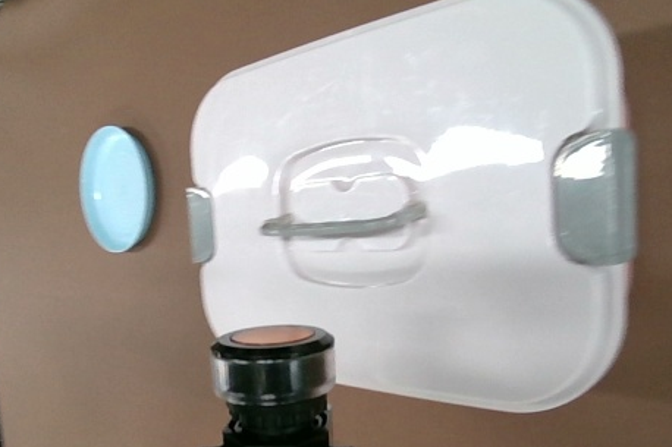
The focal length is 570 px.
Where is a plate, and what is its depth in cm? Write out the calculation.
Location: (119, 189)
Endpoints: (117, 126), (117, 252)
Size in the image = 252 - 126 = 126 px
True size ≈ 18.2 cm
Depth = focal length × true size / size in the image = 570 × 18.2 / 126 = 82.3 cm
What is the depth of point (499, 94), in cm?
30.1
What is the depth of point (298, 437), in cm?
15.2
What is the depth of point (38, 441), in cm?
118.1
